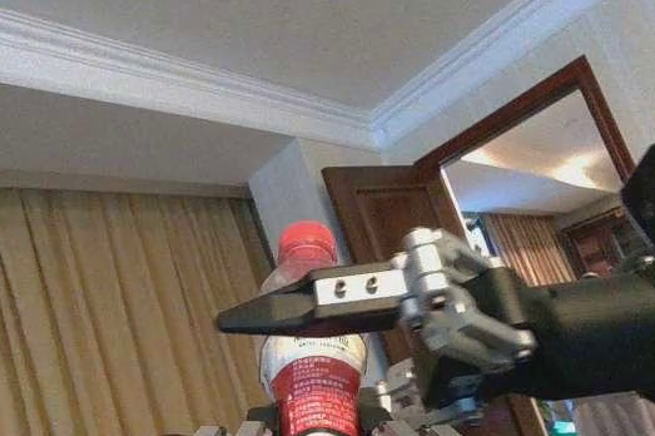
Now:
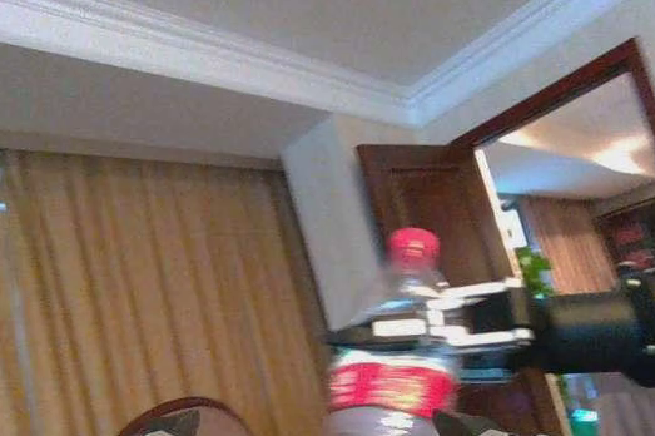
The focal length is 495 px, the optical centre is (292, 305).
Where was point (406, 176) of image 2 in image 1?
[373, 197]
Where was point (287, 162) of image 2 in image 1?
[254, 189]
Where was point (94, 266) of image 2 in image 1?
[56, 303]
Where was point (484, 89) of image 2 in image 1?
[443, 110]
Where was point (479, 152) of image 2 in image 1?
[444, 170]
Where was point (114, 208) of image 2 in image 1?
[76, 242]
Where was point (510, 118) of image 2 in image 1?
[471, 137]
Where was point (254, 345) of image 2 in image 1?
[229, 376]
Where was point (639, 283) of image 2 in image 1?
moved
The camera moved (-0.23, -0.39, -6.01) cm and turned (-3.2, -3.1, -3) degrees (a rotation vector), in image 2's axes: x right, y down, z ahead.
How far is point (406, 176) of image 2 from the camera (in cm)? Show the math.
In image 1: (373, 197)
Lens distortion: small
Without the rotation = (373, 197) rotated by (3.2, 3.1, 3) degrees = (409, 172)
Disparity in y = 172 - 176 = -4 px, too small to triangulate
Depth by eye ≈ 242.5 cm
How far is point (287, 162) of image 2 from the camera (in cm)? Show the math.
In image 1: (254, 189)
Lens distortion: small
Without the rotation = (254, 189) rotated by (3.2, 3.1, 3) degrees = (287, 159)
Disparity in y = 159 - 162 = -3 px, too small to triangulate
Depth by eye ≈ 275.0 cm
